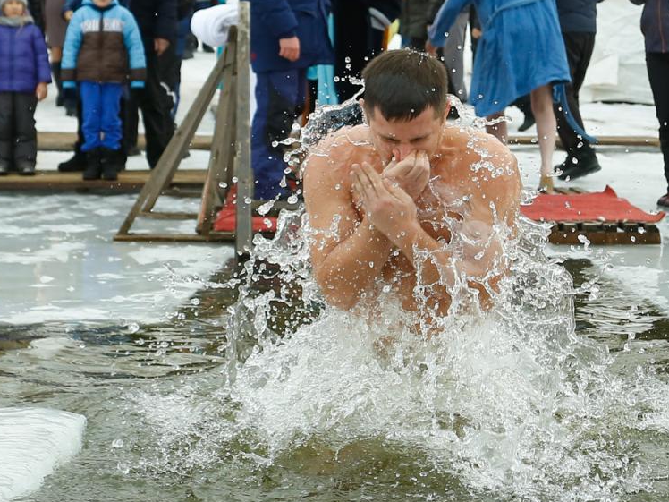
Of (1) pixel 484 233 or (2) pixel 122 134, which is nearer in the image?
(1) pixel 484 233

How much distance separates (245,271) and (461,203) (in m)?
2.72

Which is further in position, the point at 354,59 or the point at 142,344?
the point at 354,59

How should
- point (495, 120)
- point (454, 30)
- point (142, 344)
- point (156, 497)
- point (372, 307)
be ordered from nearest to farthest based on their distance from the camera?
point (156, 497) → point (372, 307) → point (142, 344) → point (495, 120) → point (454, 30)

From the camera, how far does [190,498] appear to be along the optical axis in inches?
158

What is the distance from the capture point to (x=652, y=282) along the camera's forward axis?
7.05 meters

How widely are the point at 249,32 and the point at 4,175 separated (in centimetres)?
322

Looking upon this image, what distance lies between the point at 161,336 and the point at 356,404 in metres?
1.49

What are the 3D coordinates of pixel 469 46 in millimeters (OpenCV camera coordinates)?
(1257, -1905, 15883)

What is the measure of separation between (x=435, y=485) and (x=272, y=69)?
4.46 meters

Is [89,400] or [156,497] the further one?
[89,400]

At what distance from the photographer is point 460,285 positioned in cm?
465

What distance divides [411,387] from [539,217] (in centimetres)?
371

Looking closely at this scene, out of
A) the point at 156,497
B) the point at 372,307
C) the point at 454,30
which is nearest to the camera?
the point at 156,497

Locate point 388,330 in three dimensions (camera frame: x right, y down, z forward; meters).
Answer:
(0.15, 0.22, 4.79)

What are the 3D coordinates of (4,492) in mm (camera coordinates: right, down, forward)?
(-774, 565, 4088)

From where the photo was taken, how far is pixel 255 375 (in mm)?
5158

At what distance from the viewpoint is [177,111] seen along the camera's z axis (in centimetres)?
1463

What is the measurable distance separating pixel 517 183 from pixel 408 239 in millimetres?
456

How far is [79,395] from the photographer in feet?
16.7

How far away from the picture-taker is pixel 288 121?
8301mm

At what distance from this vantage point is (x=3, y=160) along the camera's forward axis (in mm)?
10727

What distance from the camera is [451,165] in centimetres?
463
